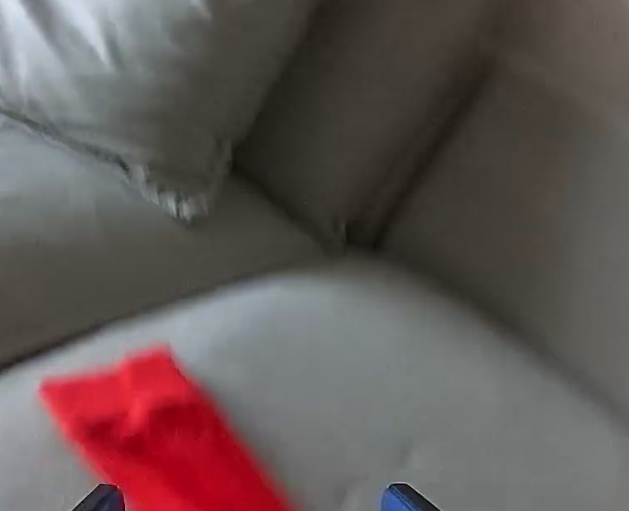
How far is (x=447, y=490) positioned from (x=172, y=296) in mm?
249

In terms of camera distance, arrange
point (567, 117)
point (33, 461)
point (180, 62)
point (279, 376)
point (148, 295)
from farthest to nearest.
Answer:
point (567, 117), point (180, 62), point (148, 295), point (279, 376), point (33, 461)

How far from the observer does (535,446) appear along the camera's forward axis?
43.4cm

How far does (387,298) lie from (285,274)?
93mm

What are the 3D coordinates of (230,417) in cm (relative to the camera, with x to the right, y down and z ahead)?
(-4.9, 9.4, 34.7)

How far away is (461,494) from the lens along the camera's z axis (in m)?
0.36

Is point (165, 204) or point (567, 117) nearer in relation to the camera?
point (165, 204)

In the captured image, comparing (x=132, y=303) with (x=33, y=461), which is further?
(x=132, y=303)

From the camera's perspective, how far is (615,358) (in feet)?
1.85

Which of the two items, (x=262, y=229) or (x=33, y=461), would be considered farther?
(x=262, y=229)

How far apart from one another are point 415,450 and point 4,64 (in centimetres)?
54.0

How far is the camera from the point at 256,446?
0.34 metres

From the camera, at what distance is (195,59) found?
1.712 ft

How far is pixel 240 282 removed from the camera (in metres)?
0.52

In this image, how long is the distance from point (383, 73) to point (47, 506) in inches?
19.97

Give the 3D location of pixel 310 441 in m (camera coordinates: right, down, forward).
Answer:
(-0.001, 0.111, 0.356)

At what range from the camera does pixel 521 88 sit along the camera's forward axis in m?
0.64

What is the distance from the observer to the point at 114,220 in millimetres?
487

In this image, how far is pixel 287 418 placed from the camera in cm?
36.6

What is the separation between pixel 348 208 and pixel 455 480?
13.36 inches

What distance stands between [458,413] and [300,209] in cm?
28.6

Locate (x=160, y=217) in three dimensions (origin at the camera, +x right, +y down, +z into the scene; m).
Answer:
(-0.131, -0.034, 0.518)

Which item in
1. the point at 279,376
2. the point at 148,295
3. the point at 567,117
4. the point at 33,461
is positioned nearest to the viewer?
the point at 33,461
